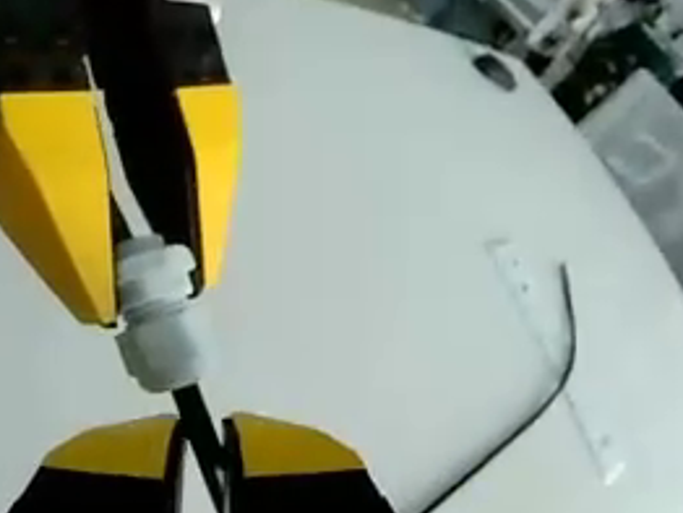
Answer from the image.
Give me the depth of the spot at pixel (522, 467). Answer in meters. 0.444 m
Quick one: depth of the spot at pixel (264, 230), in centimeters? 42.6 cm
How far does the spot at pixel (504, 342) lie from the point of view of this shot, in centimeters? 52.5 cm
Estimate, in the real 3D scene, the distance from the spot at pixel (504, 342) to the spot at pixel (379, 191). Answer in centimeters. 19.6 cm
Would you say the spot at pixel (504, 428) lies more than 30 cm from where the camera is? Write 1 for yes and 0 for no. 1
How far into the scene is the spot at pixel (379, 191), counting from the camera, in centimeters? 54.4 cm
